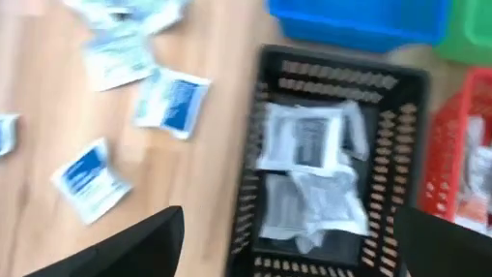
Question: The crinkled white packet @ (303, 135) doesn't move. Which direction in the frame, up or down, does the blue-printed packet @ (84, 179) have to travel to reach it?
Answer: up

Question: From the camera's view, is my hand to the right of the crinkled white packet @ (303, 135)? Answer yes or no.
Answer: no

Question: Right or left — which way should the gripper go to line up with the blue-printed packet @ (84, 179)?
Answer: left

